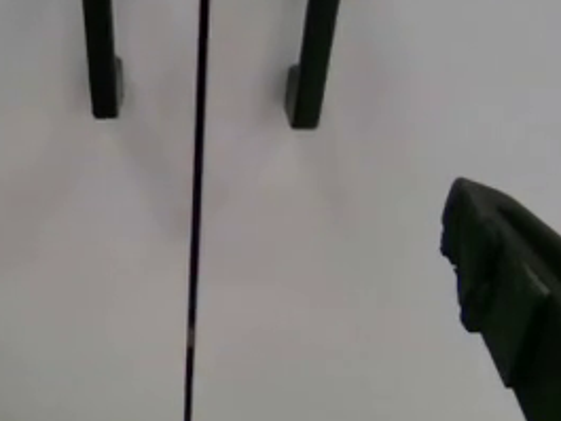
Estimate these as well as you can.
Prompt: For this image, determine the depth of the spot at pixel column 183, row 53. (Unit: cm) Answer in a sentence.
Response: The estimated depth of the spot at pixel column 183, row 53 from the camera is 28.3 centimetres.

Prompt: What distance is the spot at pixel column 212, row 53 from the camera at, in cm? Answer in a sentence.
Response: Measured from the camera, the spot at pixel column 212, row 53 is 28.6 centimetres away.

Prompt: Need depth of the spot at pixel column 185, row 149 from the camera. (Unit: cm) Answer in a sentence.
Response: From the lens, the spot at pixel column 185, row 149 is about 31.5 centimetres away.

